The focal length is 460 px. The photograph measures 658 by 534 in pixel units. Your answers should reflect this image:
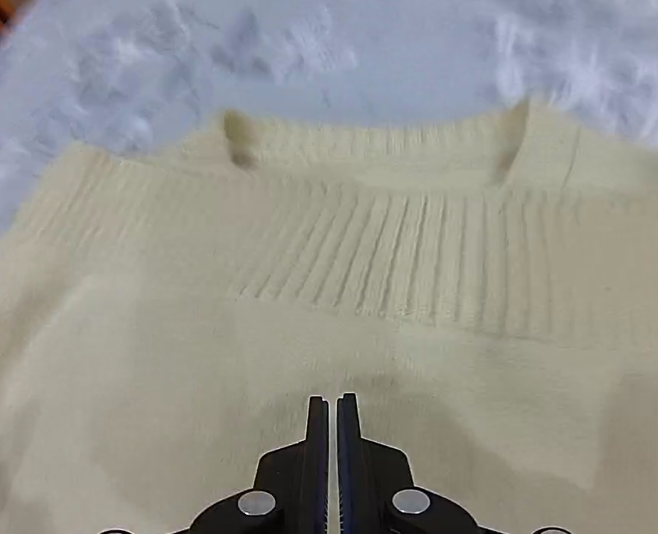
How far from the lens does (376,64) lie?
0.256 meters

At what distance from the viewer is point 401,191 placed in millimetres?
195

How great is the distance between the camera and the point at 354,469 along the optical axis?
0.088m

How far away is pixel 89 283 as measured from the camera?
199 mm

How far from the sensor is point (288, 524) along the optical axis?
72mm

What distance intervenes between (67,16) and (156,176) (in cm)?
39.6

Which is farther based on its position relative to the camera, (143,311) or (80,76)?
(80,76)

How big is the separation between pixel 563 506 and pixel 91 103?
38.4 cm

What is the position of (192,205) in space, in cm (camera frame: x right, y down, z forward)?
(-6.4, -2.9, 20.9)

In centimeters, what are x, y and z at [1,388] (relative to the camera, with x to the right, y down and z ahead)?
(-16.4, 5.7, 18.3)

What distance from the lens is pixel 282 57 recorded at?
0.912 feet

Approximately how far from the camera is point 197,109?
0.274m

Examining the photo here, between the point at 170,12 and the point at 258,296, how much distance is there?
0.315 metres

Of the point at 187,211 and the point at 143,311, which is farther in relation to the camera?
the point at 187,211

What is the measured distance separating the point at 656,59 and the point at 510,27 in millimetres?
100

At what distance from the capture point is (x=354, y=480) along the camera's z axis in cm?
8.5

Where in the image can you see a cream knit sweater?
(407, 319)

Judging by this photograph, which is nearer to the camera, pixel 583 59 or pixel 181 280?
pixel 181 280
